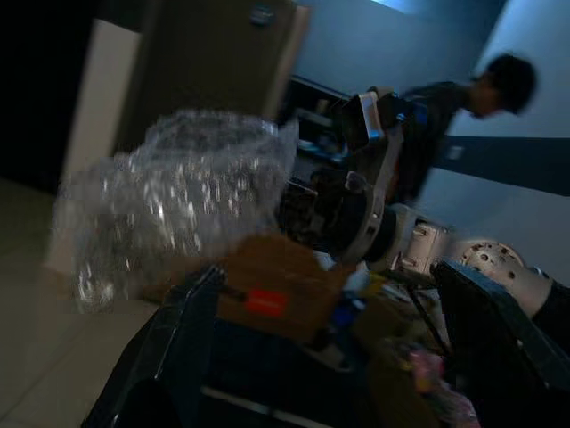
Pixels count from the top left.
What's the range from the camera to the spot at pixel (349, 110)?
243 millimetres.
What's the range from the camera to the spot at pixel (397, 212)?
265 millimetres.
What's the range from the camera to the spot at pixel (192, 407)?
79 millimetres.
What's the range from the camera to the spot at pixel (394, 212)?
264 millimetres.
What's the range from the camera to the spot at pixel (379, 161)?
251 millimetres.
